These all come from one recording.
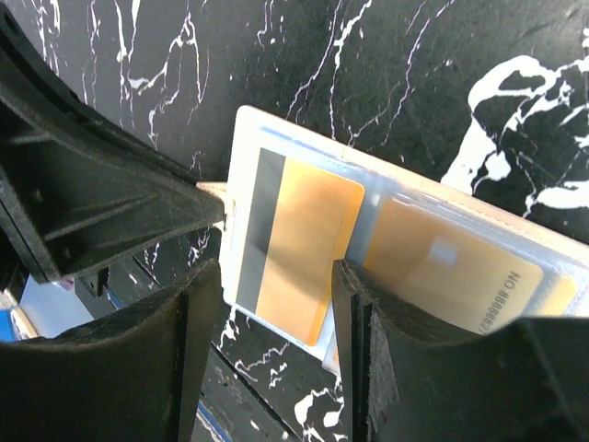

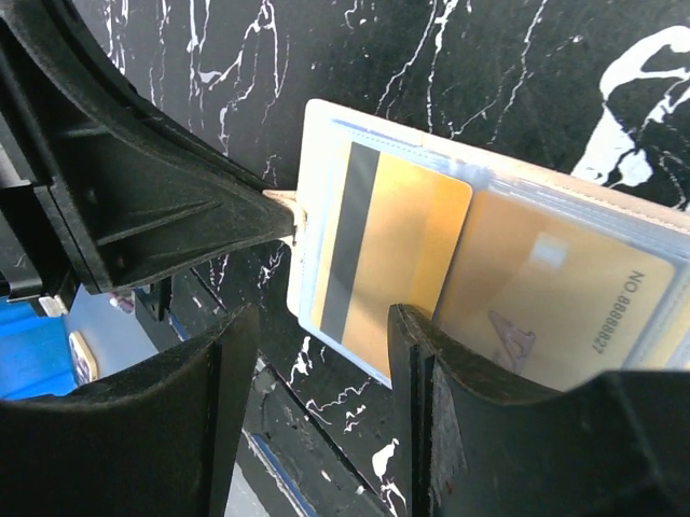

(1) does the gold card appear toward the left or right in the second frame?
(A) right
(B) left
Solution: (A) right
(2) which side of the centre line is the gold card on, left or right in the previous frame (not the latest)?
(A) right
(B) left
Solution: (A) right
